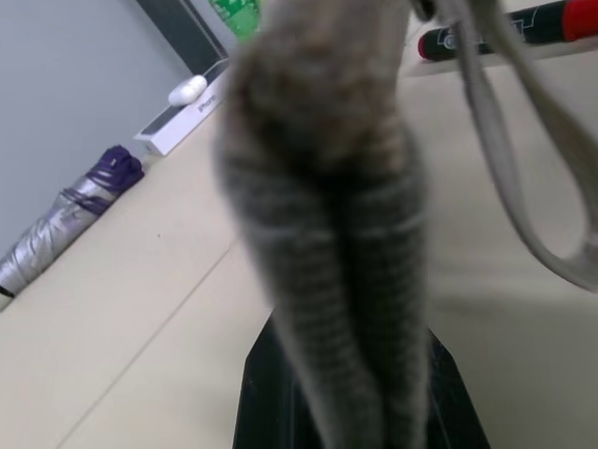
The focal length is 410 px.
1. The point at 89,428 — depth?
20 cm
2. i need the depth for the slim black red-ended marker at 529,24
21 cm
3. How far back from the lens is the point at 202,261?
26 cm
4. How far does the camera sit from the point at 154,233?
34 cm
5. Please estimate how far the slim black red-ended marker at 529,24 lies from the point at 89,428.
31 cm
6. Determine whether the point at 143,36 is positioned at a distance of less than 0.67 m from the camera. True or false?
false
